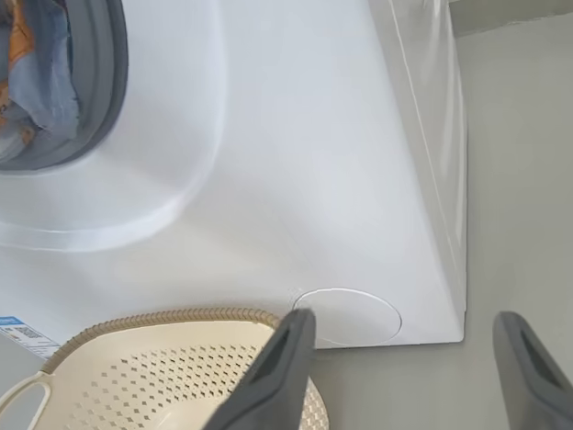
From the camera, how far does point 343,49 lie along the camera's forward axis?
0.24 m

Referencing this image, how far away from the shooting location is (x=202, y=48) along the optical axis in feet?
0.92

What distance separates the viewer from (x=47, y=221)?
452 millimetres

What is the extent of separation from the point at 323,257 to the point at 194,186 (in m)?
0.11

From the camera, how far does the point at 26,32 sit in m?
0.31

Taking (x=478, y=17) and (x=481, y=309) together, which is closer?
(x=481, y=309)

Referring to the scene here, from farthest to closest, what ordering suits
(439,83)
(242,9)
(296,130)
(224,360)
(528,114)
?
1. (528,114)
2. (224,360)
3. (439,83)
4. (296,130)
5. (242,9)

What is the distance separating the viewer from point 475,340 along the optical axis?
1.397 feet

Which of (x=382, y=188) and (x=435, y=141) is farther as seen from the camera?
(x=435, y=141)

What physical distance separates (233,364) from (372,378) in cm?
14.2

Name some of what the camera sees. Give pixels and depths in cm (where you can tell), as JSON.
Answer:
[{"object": "big white front-loading washing machine", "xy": [262, 148], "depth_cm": 30.1}, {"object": "blue-grey rubber ring", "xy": [110, 58]}]

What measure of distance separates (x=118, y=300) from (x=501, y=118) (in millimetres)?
575

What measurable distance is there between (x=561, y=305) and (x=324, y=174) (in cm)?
30.0

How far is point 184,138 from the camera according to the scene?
1.102 ft

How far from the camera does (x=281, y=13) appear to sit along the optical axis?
9.23 inches

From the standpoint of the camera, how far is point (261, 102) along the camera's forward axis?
275 mm

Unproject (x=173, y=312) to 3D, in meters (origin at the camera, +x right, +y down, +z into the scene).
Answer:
(-0.104, 0.093, 0.451)

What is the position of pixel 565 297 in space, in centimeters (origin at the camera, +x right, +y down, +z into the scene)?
(28.6, 8.4, 41.2)
